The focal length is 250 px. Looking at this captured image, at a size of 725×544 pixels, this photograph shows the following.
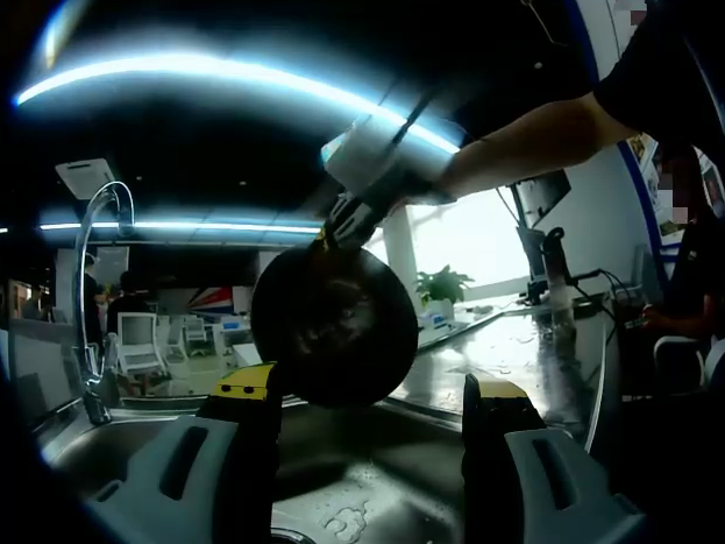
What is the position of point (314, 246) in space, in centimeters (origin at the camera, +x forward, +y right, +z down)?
(28.2, -5.5, -3.0)

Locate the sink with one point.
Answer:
(132,443)

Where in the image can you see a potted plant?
(443,285)

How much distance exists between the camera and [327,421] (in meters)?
0.326

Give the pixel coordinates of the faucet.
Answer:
[83,274]

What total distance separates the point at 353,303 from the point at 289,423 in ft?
0.722

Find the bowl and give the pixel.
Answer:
(332,326)

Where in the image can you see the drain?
[297, 539]

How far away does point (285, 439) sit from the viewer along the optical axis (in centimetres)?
29.8

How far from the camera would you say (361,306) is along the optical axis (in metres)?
0.295

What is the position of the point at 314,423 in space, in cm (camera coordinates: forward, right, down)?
(32.3, -7.5, 23.1)

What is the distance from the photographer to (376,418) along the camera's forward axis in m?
0.309

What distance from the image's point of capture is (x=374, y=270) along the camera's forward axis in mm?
296

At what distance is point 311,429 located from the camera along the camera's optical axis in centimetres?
31.9

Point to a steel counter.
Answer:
(516, 355)

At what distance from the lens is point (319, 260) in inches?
11.25

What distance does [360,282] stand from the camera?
0.978 feet
